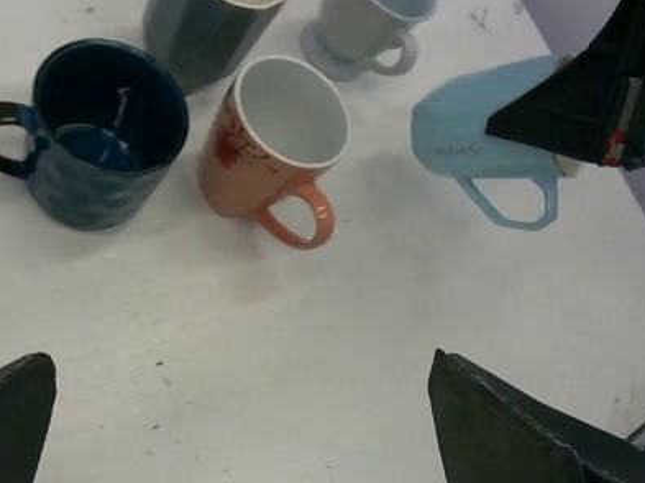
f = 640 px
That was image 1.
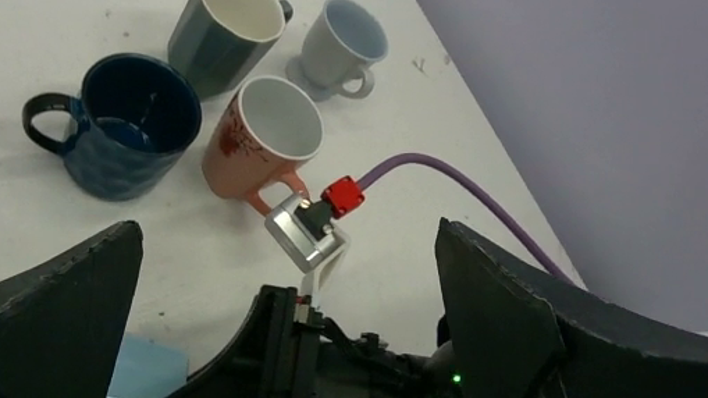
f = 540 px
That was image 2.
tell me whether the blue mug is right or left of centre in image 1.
left
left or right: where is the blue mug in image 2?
left
